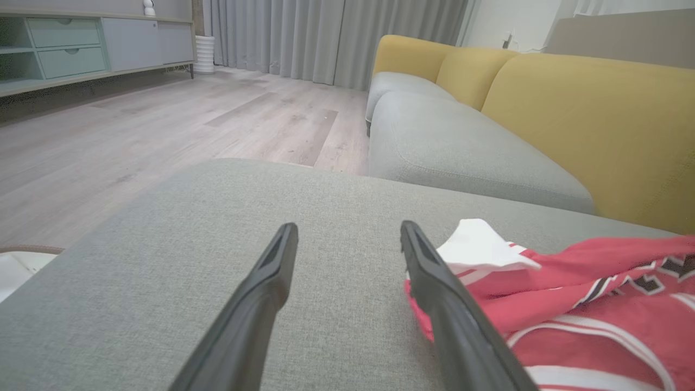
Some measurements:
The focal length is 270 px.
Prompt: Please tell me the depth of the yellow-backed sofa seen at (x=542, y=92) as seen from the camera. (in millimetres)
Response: 1039

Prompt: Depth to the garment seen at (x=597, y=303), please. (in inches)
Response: 8.5

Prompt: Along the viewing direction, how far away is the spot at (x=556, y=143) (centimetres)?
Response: 91.0

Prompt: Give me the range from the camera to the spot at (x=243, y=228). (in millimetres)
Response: 293

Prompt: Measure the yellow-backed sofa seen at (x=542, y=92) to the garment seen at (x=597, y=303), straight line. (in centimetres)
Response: 114.1

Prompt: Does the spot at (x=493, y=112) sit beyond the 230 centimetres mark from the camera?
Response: No.

